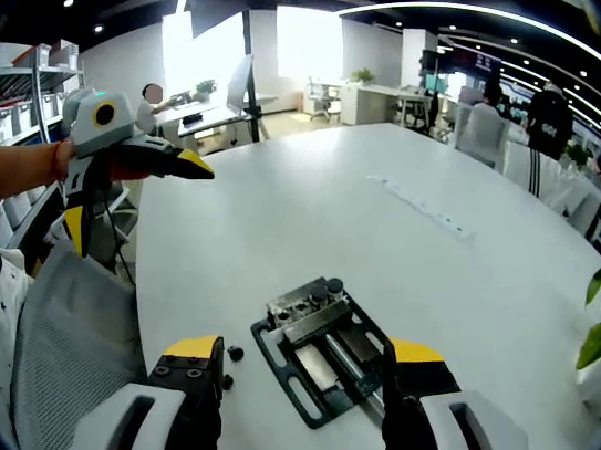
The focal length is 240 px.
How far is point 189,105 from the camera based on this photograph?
2.49m

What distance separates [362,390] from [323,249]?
0.794ft

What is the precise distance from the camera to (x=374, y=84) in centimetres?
443.8

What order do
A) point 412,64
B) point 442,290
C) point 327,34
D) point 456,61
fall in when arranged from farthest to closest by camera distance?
point 412,64 → point 327,34 → point 456,61 → point 442,290

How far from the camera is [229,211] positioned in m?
0.48

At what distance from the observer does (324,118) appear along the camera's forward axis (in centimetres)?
428.3

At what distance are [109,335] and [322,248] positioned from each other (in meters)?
0.37

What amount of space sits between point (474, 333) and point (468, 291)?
79 mm

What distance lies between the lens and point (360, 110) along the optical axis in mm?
3575

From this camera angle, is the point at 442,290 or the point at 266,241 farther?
the point at 266,241

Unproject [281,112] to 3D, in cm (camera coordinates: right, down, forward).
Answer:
(-40.1, -245.8, 468.1)

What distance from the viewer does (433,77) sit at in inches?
111.44

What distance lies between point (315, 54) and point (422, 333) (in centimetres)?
524.9

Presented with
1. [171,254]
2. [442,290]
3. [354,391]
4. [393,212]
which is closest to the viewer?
[354,391]

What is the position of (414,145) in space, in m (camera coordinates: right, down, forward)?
(0.463, -0.326, 0.837)

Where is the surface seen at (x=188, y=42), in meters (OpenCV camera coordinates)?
(-1.892, -3.147, 2.766)

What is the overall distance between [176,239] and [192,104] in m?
2.92

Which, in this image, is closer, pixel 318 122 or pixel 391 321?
pixel 391 321

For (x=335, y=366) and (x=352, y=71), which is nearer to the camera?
(x=335, y=366)

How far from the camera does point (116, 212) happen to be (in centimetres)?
114.2

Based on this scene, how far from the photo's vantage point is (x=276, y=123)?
405.3 centimetres

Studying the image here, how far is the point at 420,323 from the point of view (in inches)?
10.50

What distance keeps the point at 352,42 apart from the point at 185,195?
5503 millimetres
